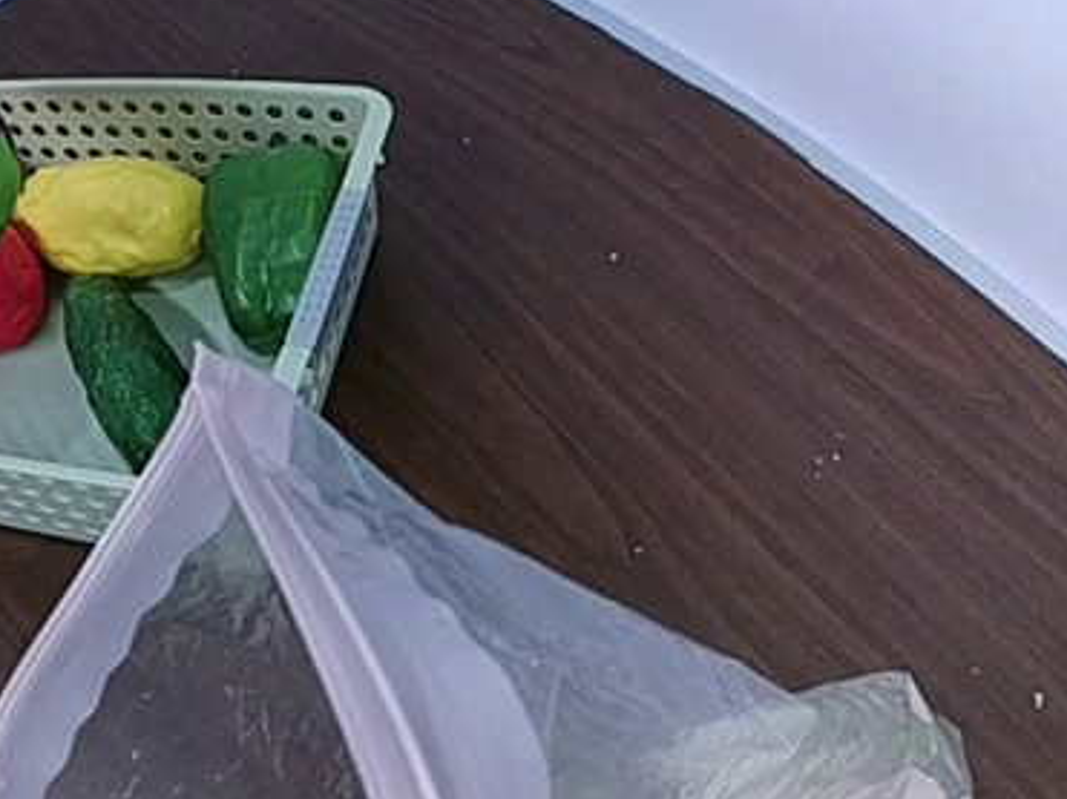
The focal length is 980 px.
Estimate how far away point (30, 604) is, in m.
0.385
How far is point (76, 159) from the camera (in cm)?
46.4
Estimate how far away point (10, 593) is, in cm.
38.8
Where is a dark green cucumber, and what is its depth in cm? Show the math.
Location: (133, 380)
Edges: (84, 388), (161, 337)
Apparent span = √((161 − 84)² + (388 − 337)²) = 92 px
Physical span ≈ 3.9 cm
Depth = focal length × physical span / apparent span = 980 × 3.9 / 92 = 41.5 cm
